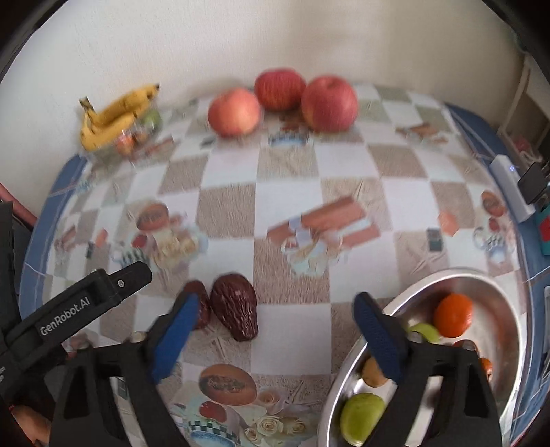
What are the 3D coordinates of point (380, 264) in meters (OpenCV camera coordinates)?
(0.094, 0.025, 0.168)

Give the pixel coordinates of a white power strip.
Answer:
[512,192]

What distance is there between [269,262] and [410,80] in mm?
436

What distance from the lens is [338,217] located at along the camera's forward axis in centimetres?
18.9

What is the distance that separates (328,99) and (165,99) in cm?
34.4

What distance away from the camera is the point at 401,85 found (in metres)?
0.279

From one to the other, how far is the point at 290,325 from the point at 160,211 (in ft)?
0.633

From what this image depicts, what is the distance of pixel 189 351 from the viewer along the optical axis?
160 mm

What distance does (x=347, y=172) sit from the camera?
0.207 m

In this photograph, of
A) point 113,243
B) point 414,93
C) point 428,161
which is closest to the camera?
point 428,161

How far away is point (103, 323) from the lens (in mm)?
177

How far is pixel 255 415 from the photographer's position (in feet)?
0.423

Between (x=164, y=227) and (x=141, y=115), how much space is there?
0.237 metres

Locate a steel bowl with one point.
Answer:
[495, 285]

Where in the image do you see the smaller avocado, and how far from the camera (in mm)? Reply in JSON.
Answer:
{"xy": [203, 303], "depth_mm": 154}

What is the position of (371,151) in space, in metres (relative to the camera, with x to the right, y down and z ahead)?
(0.116, -0.100, 0.217)

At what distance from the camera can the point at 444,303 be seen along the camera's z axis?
127mm

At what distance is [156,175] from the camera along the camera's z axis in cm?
25.4

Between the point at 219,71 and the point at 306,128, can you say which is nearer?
the point at 306,128

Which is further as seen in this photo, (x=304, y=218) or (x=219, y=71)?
(x=219, y=71)
